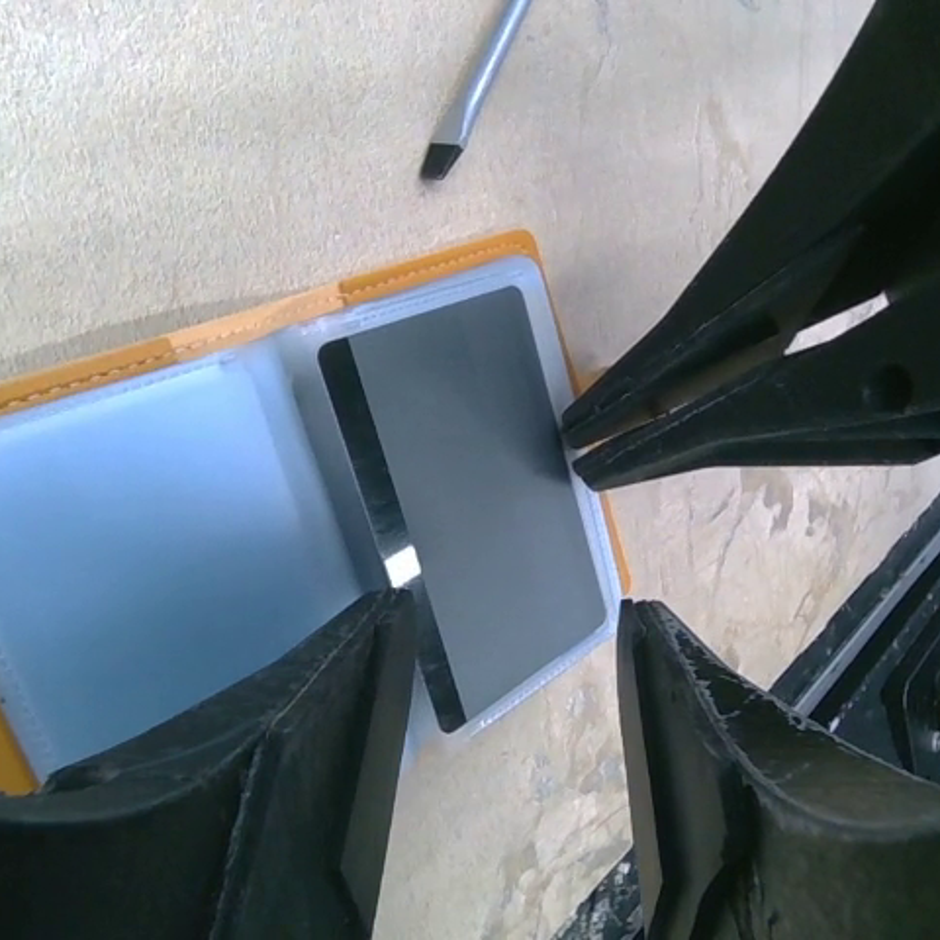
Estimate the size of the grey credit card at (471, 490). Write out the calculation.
True size ≈ 8.4 cm
Edges: (416, 316), (530, 675)
Size in the image = √((530 − 416)² + (675 − 316)²) = 377 px
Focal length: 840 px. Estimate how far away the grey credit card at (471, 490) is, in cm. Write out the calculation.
Depth = focal length × true size / size in the image = 840 × 8.4 / 377 = 18.7 cm
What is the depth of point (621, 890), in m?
0.247
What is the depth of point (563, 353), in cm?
22.2
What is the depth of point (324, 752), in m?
0.091
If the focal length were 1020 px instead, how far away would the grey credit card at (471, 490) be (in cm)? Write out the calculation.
Depth = focal length × true size / size in the image = 1020 × 8.4 / 377 = 22.7 cm
